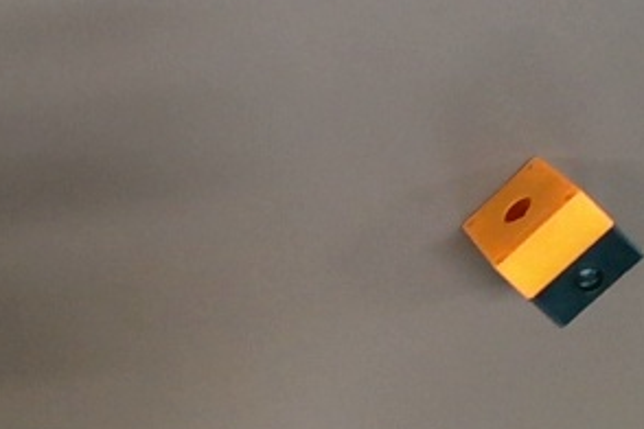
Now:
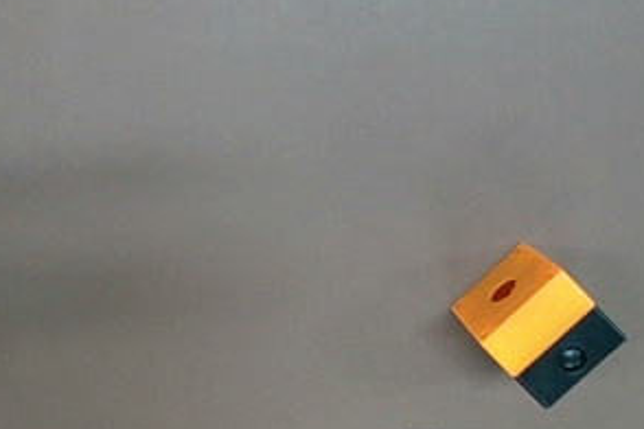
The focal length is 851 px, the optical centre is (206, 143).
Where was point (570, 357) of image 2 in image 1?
[586, 277]
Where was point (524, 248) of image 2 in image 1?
[538, 163]
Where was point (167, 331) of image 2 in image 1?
[173, 264]
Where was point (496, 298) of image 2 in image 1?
[510, 218]
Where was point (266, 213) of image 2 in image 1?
[269, 140]
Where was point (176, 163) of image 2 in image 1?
[172, 93]
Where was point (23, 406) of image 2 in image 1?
[30, 344]
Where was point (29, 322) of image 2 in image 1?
[30, 263]
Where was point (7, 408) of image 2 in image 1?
[15, 347]
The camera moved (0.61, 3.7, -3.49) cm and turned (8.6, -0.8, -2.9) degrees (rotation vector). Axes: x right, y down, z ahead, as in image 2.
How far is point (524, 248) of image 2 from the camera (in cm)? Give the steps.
Match in image 1: (538, 163)
Lens distortion: small
Without the rotation = (538, 163) rotated by (-8.6, 0.8, 2.9) degrees = (553, 310)
Disparity in y = 310 - 248 = 62 px
Pixels from centre = 310 - 143 = 167 px
Depth = (focal length * move down - pixels from centre * move ahead) / disparity = (851 * 3.7 - 167 * (-3.49)) / 62 = (3148.7 - (-582.83)) / 62 = 3731.53 / 62 = 60.2 cm
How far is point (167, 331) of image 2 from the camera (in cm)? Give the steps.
Match in image 1: (173, 264)
Lens distortion: small
Without the rotation = (173, 264) rotated by (-8.6, 0.8, 2.9) degrees = (174, 396)
Disparity in y = 396 - 331 = 65 px
Pixels from centre = 396 - 143 = 253 px
Depth = (focal length * move down - pixels from centre * move ahead) / disparity = (851 * 3.7 - 253 * (-3.49)) / 65 = (3148.7 - (-882.97)) / 65 = 4031.67 / 65 = 62.0 cm
